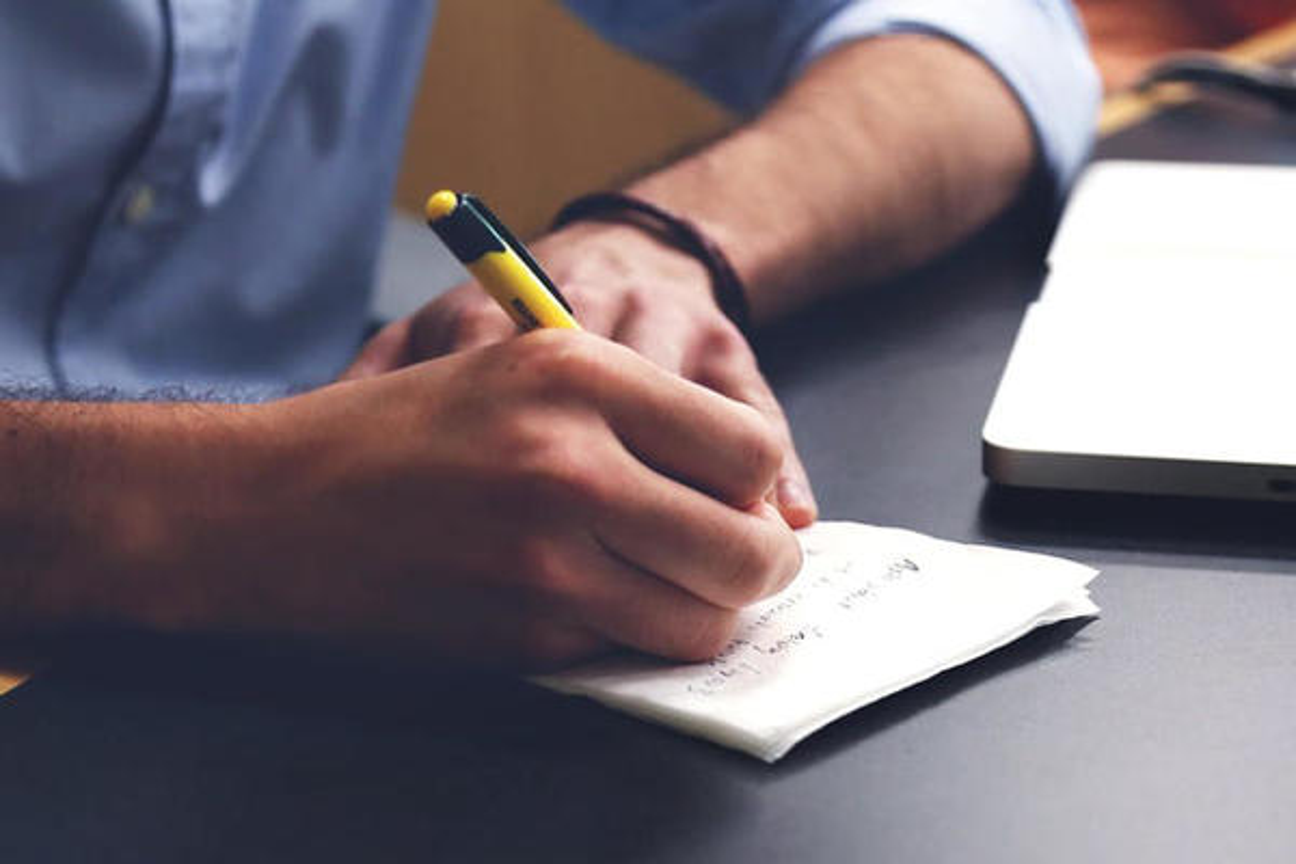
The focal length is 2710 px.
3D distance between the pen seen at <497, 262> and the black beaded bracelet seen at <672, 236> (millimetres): 226
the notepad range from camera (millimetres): 615
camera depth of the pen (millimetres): 625
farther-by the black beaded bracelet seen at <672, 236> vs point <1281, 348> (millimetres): 111
